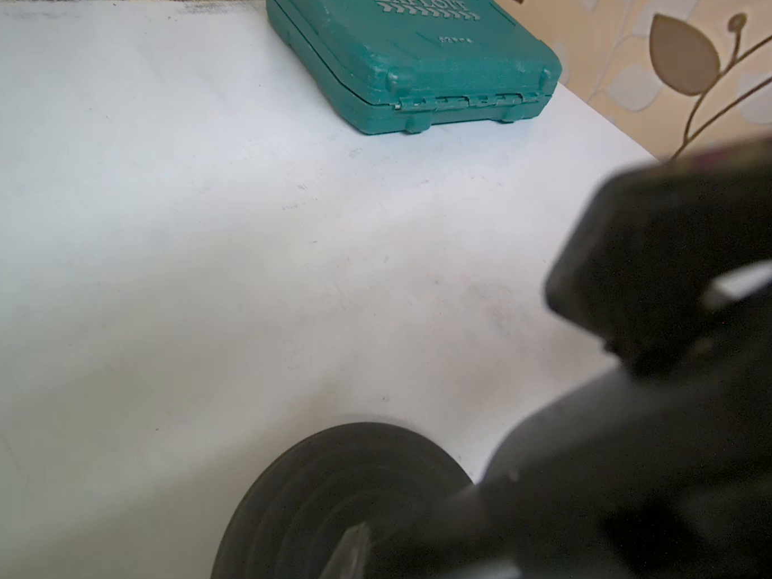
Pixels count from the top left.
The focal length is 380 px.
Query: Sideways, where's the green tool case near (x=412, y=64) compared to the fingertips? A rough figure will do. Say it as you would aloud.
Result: one centimetre to the left
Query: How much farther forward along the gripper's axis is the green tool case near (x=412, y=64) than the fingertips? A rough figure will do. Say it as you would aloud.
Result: twenty-eight centimetres
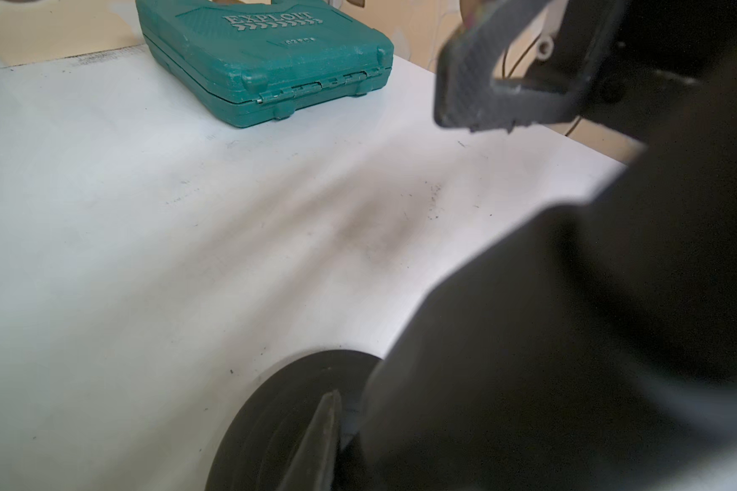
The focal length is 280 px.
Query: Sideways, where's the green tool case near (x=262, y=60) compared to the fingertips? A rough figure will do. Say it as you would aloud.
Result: ten centimetres to the left
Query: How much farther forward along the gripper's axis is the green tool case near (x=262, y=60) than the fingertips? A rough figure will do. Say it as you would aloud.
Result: twenty-five centimetres
